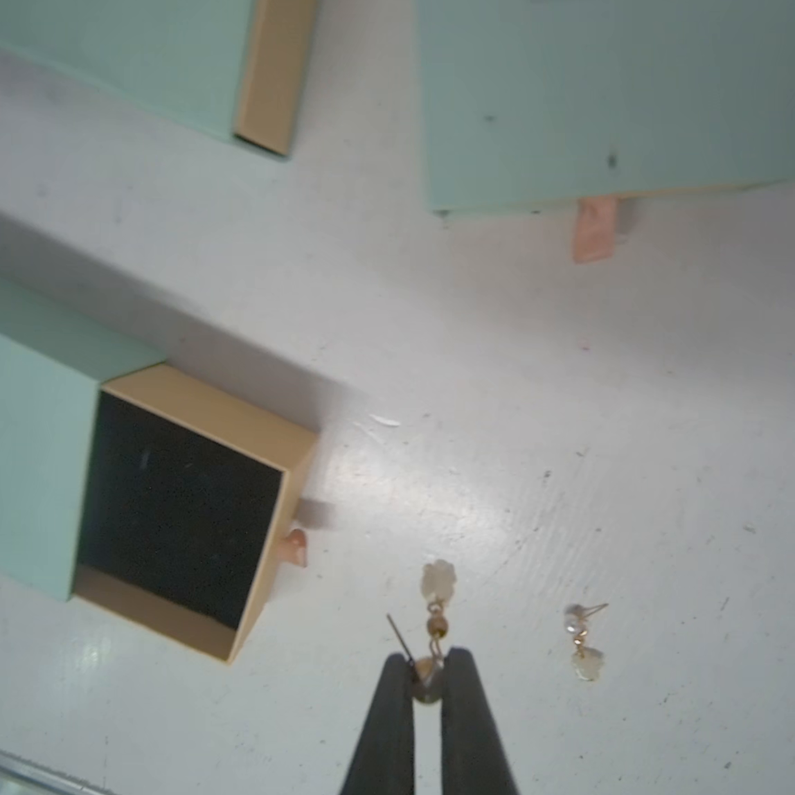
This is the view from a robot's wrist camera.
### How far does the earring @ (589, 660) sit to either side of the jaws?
81 mm right

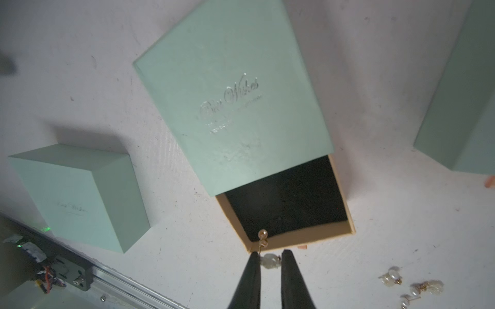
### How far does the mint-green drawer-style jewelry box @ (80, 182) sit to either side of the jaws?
163 mm left

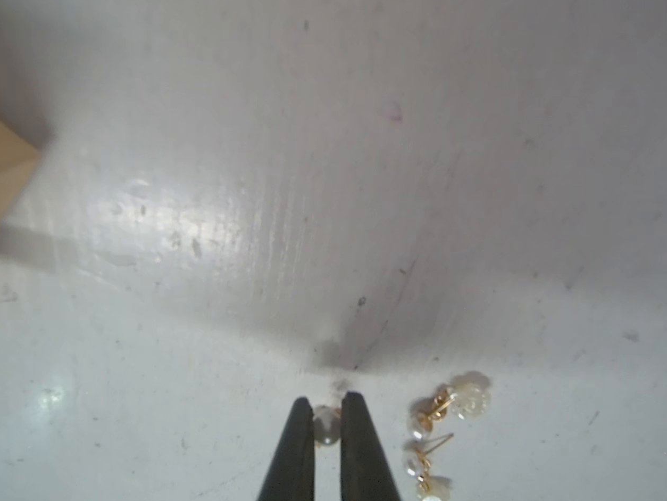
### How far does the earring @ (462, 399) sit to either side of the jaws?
46 mm right

